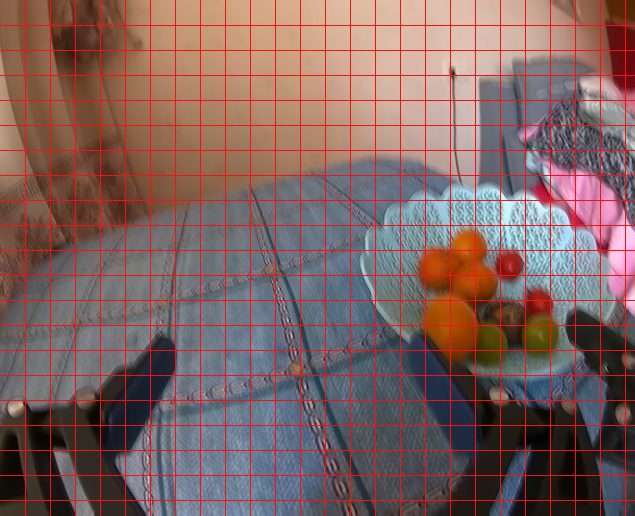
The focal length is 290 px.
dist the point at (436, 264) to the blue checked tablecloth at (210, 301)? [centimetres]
21.9 cm
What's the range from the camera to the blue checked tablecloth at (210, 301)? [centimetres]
28.0 cm
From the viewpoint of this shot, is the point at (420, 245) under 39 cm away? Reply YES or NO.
YES
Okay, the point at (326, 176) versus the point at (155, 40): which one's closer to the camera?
the point at (326, 176)
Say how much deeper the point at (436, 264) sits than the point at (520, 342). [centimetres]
6.2 cm
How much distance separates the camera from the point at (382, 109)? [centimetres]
111.5 cm
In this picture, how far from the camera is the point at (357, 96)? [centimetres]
105.9 cm
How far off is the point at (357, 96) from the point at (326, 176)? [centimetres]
77.7 cm
